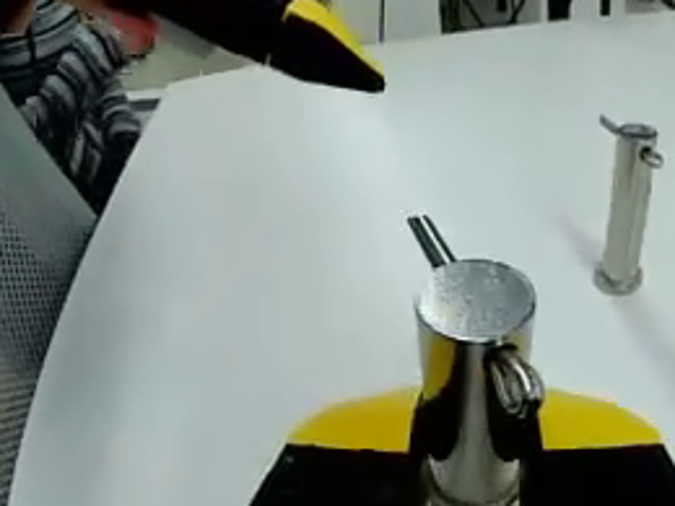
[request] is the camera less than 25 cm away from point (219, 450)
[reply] yes
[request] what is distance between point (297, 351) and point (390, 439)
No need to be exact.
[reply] approximately 10 cm
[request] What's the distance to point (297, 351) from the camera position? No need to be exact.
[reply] approximately 19 cm
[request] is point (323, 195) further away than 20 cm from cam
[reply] yes
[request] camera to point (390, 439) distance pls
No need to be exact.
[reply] approximately 9 cm
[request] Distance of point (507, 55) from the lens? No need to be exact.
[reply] approximately 41 cm
